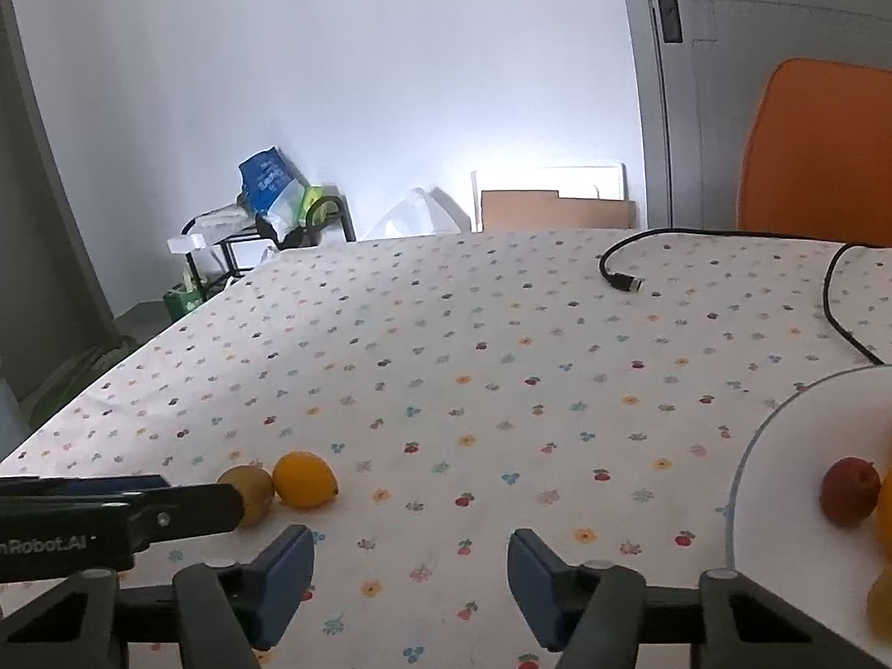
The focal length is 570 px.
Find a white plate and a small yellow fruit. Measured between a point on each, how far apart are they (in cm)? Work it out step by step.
White plate: pixel (782, 540), depth ≈ 14.7 cm
Small yellow fruit: pixel (305, 481), depth ≈ 23.4 cm
Gap across the image ≈ 15.9 cm
Depth gap = 23.4 - 14.7 = 8.7 cm
Straight-line distance = √(gap across the image² + depth gap²) = √(15.9² + 8.7²) = 18.1 cm
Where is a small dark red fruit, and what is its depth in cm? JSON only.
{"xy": [850, 491], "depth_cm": 15.4}
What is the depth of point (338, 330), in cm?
38.6
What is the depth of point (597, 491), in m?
0.214
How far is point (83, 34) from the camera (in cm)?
177.5
